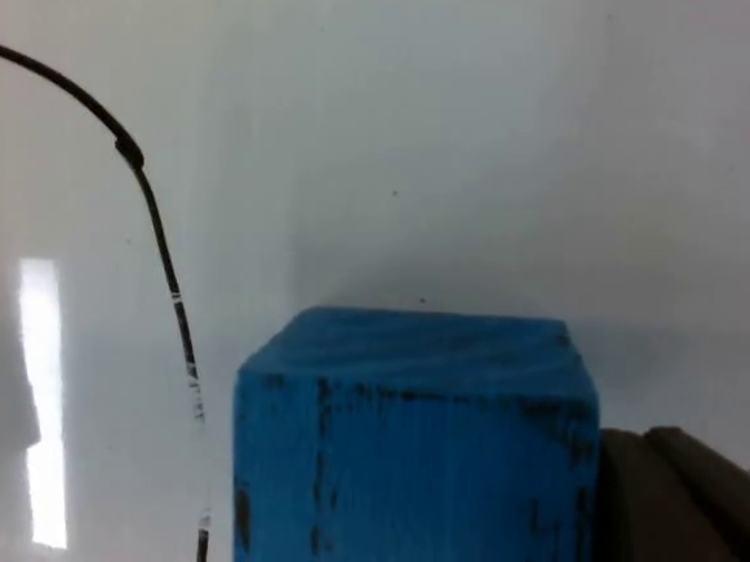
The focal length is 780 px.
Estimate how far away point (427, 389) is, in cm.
10.3
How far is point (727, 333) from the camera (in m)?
0.141
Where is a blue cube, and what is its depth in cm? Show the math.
Pixel: (415, 438)
Endpoints: (234, 434), (599, 434)
Size in the image = 599 - 234 = 365 px
Actual size: about 4.8 cm
Depth = focal length * actual size / size in the image = 780 * 4.8 / 365 = 10.3 cm
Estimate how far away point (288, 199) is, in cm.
15.4
